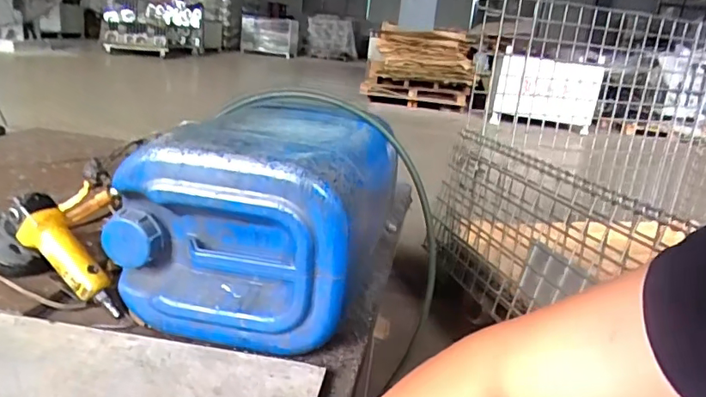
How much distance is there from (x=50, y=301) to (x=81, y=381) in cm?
18.3

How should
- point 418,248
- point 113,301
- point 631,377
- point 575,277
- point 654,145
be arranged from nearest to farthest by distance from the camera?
point 631,377 < point 113,301 < point 575,277 < point 418,248 < point 654,145

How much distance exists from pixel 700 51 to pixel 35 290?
6.789 feet

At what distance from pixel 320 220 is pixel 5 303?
0.422 meters

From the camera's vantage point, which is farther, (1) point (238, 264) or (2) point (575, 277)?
(2) point (575, 277)

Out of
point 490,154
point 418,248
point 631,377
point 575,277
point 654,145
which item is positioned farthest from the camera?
point 654,145

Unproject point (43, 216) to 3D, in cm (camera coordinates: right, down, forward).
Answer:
(-39.6, 2.3, 67.5)

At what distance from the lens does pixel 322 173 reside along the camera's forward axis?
55.2 centimetres

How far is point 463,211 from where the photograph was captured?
154.8cm

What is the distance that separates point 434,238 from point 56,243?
1.101m

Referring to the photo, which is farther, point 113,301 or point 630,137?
point 630,137

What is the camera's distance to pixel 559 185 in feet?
3.802

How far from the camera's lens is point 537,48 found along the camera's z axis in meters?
1.648

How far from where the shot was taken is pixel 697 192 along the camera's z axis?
1.878 metres

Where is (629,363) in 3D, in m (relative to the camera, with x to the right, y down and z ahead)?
(0.136, 0.081, 0.259)

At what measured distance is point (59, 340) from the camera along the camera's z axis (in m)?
0.581

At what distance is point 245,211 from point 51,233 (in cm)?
29.9

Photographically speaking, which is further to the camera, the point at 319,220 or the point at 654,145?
the point at 654,145

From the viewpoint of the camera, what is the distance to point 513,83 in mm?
1621

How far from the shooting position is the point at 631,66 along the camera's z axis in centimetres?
175.6

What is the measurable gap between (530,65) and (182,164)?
4.392 ft

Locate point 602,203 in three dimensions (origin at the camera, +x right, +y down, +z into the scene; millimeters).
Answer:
(484, 9, 1023)

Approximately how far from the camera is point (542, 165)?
3.890 ft
